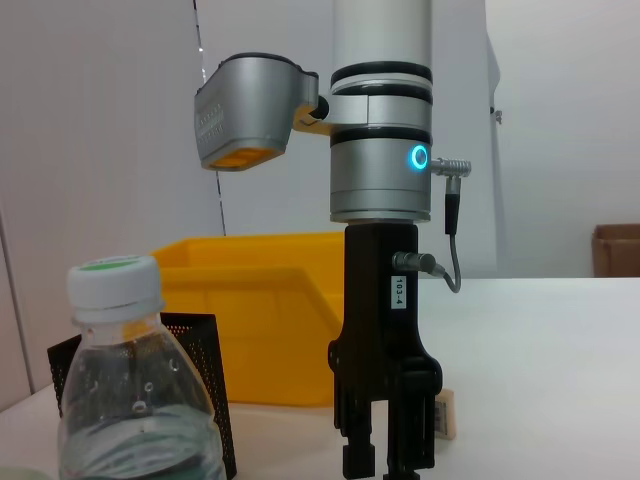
Can you tell me whether the spot at pixel <624, 425> or the spot at pixel <479, 117> is closer to the camera? Format: JSON
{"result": "spot at pixel <624, 425>"}
Find the depth of the spot at pixel <98, 316>. (in cm) Format: JSON
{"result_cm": 21.3}
Distance of the spot at pixel <475, 364> from camera < 80 cm? Format: JSON
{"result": true}
Depth of the spot at pixel <187, 333> from the viewer? (in cm) Format: JSON
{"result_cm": 36.3}
I'd like the distance from the camera to the spot at pixel <535, 262>. (in cm) Format: JSON
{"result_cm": 273.4}
